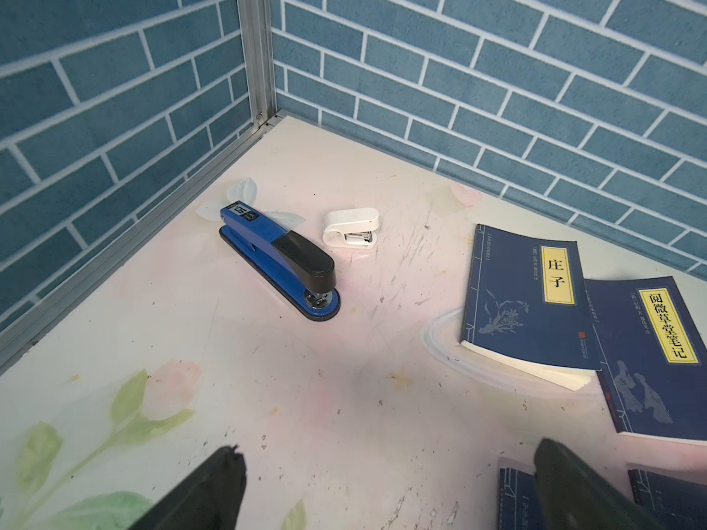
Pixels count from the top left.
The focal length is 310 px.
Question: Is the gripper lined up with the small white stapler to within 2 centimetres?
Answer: No.

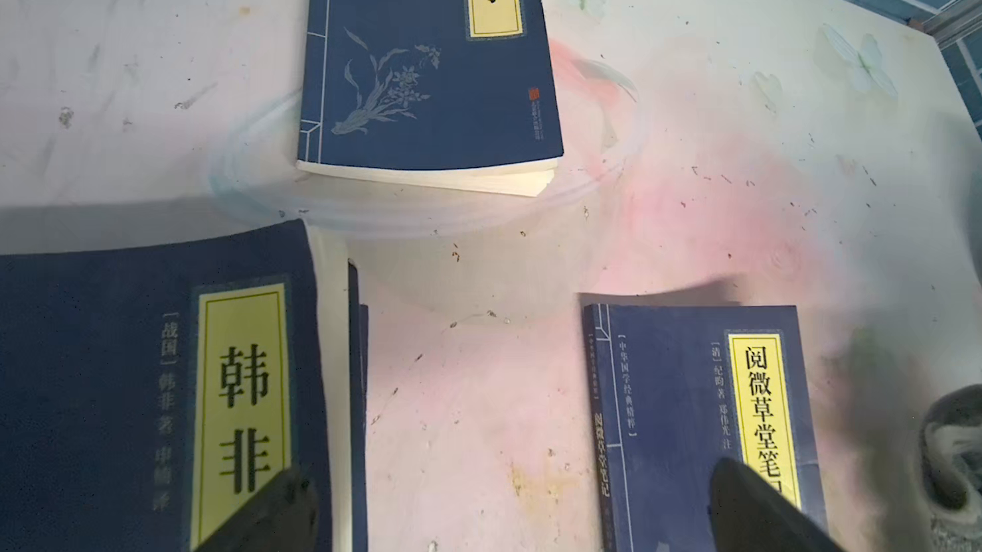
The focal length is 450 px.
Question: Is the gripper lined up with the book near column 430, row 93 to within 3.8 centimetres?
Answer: No.

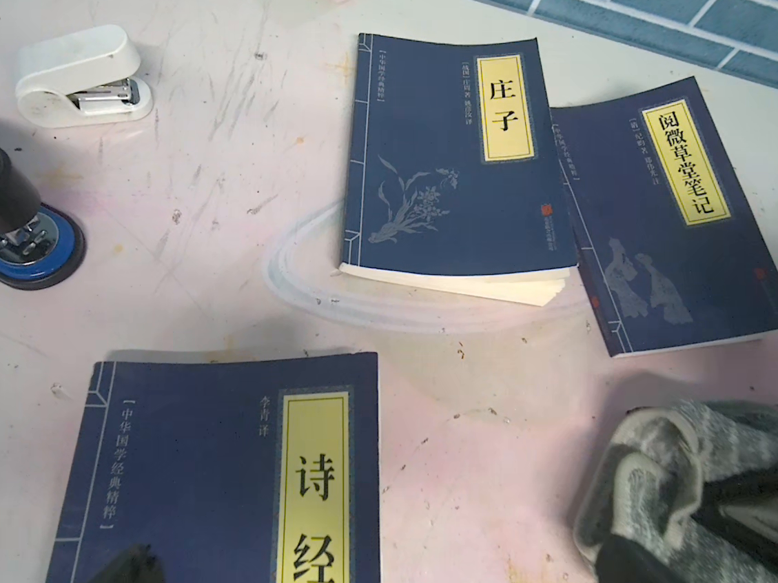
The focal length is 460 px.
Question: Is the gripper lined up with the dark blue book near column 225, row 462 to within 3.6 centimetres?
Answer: No.

